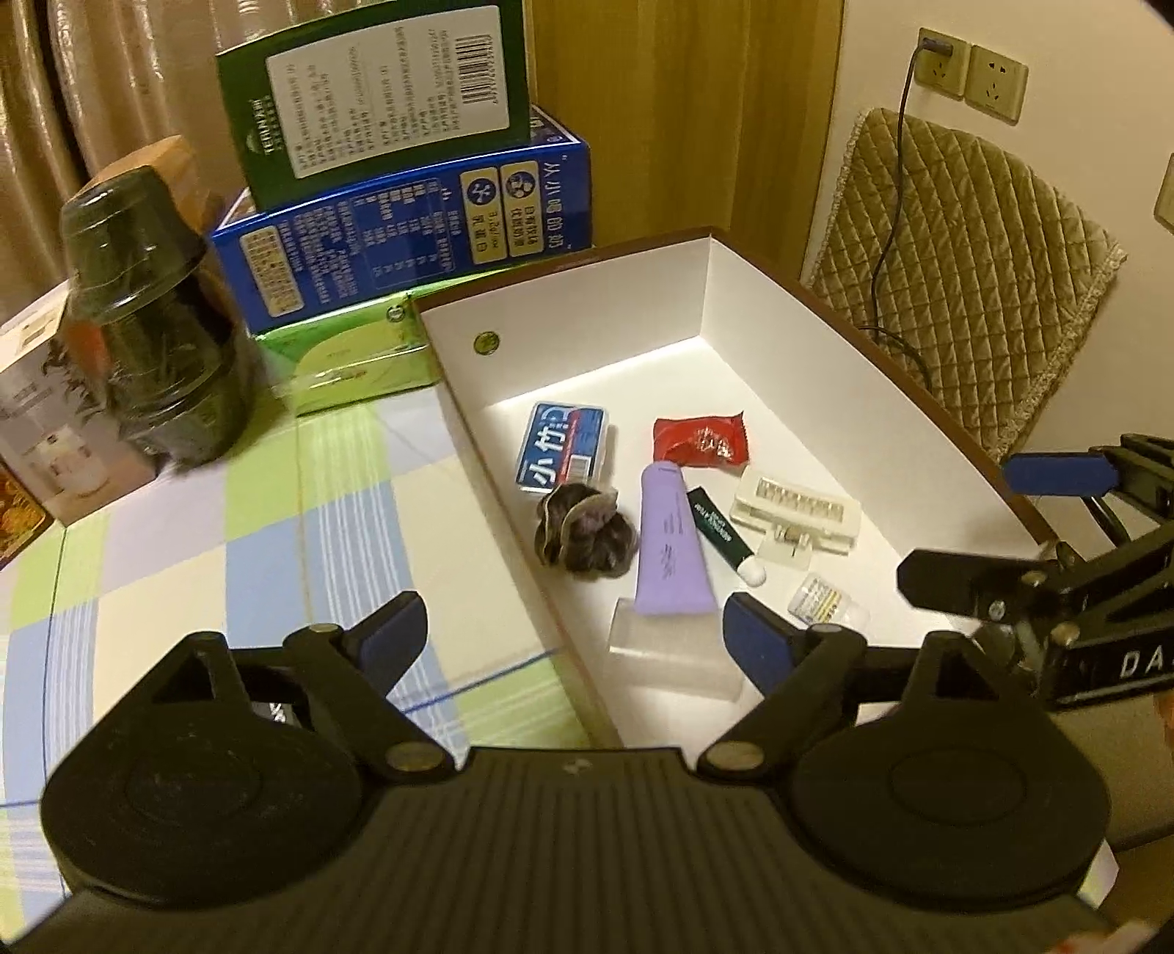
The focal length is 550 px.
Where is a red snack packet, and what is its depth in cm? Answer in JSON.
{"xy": [695, 442], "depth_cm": 37.5}
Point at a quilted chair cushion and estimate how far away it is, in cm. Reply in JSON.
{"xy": [996, 276], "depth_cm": 50.4}
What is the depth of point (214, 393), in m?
0.375
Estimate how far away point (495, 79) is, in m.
0.295
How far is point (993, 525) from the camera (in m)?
0.243
